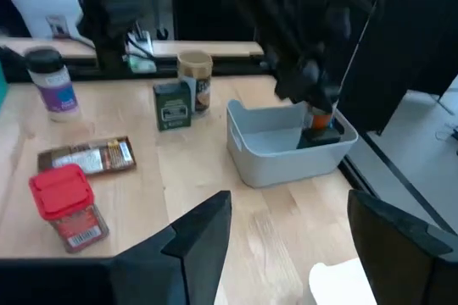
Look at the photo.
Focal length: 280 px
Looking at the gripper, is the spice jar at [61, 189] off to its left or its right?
Left
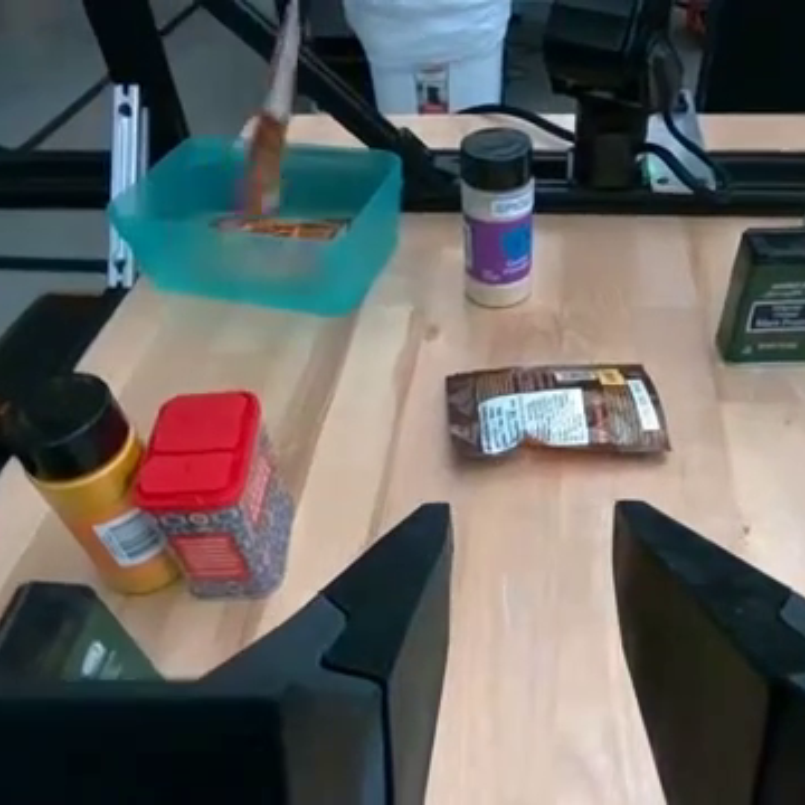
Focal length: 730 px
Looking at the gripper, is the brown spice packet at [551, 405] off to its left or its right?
Right
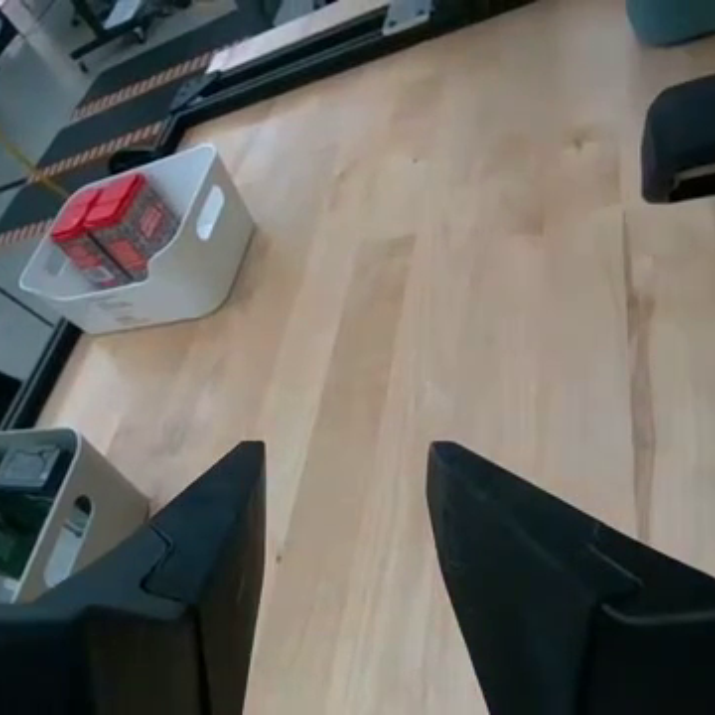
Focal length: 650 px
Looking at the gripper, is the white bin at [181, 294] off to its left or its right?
Left
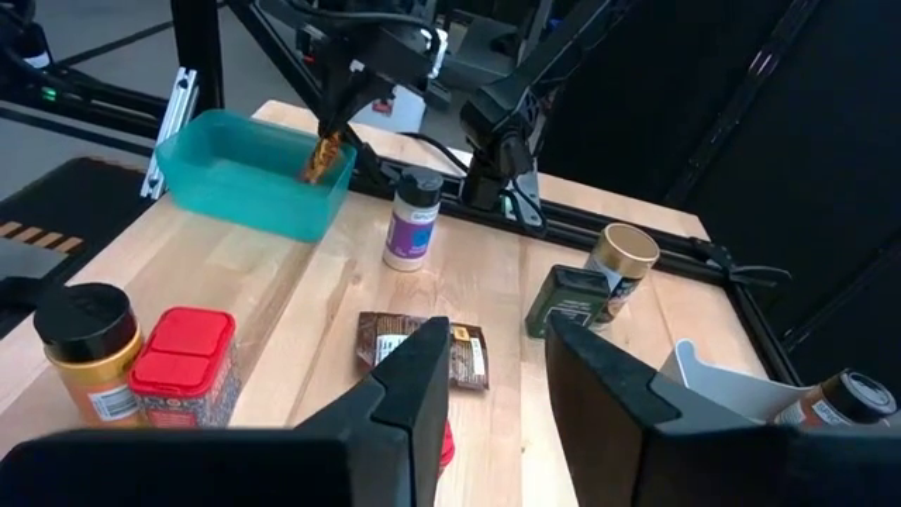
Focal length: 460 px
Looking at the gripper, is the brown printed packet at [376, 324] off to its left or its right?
Left
